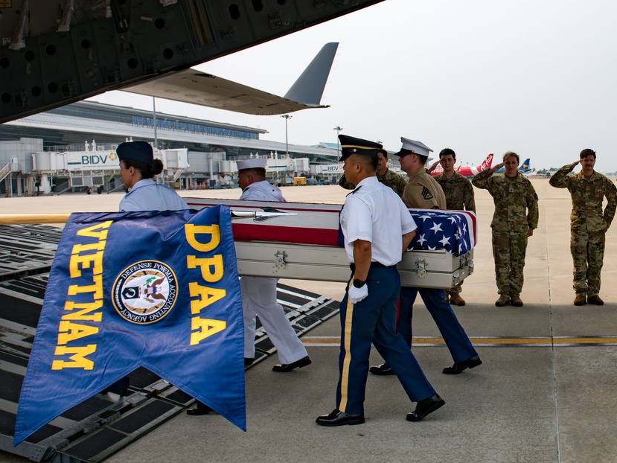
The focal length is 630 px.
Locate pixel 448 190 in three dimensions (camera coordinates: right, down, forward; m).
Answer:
(1.72, -0.50, 7.71)

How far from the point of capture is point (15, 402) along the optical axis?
12.5 feet

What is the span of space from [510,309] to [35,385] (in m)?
5.44

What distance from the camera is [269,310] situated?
5106 millimetres

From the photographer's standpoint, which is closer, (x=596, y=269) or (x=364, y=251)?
(x=364, y=251)

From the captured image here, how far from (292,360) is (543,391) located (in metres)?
1.89

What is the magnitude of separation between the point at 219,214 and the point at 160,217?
368mm

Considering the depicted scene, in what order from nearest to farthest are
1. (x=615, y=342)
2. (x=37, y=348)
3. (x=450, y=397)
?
(x=37, y=348)
(x=450, y=397)
(x=615, y=342)

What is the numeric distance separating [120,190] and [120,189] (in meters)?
0.47

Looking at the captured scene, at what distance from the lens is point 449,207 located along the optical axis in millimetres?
7804

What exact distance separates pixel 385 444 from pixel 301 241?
5.42 feet

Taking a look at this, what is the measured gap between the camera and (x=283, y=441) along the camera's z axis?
3665 mm

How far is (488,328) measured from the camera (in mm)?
6313

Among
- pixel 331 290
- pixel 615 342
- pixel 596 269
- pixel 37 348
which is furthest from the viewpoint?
pixel 331 290

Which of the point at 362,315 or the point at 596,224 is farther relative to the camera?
the point at 596,224

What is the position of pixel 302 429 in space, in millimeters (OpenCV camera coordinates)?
(-36, 1211, 3838)

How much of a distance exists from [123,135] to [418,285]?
7115 cm

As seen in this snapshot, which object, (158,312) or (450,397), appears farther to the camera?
(450,397)

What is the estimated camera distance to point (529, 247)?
41.8 ft

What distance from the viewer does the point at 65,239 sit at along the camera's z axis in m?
3.67

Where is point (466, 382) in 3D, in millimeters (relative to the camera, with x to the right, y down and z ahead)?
(1174, 1121, 4671)

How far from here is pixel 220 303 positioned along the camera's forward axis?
3506mm

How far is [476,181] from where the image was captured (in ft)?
25.8
